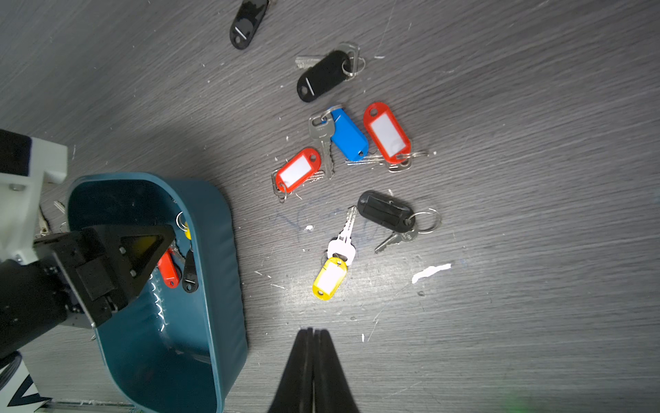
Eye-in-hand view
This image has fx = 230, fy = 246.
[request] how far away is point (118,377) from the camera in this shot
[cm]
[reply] 26.2 cm.
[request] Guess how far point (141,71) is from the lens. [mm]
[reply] 257 mm.
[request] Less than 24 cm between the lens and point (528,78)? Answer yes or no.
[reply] Yes.
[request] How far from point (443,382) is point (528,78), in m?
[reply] 0.240 m.
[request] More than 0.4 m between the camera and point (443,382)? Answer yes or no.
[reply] No.
